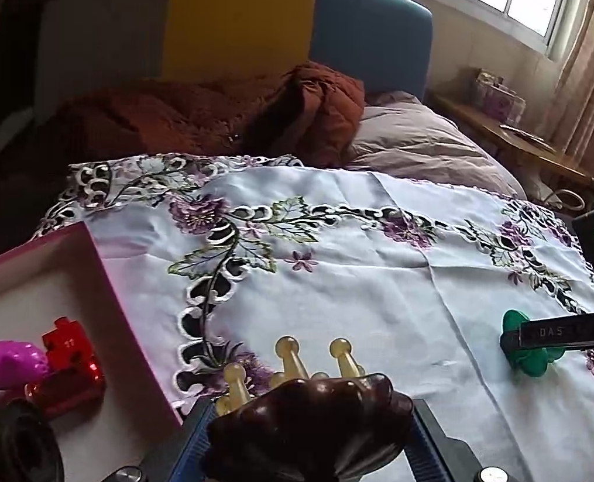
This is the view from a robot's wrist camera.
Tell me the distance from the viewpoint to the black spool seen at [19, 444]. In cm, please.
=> ~11.5 centimeters
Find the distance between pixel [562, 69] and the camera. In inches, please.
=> ~47.1 inches
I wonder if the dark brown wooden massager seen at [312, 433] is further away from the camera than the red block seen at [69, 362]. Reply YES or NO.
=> NO
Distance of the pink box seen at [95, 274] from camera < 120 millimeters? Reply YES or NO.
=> NO
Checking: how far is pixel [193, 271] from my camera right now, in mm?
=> ~300 millimeters
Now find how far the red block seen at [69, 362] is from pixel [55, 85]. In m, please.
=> ~0.920 meters
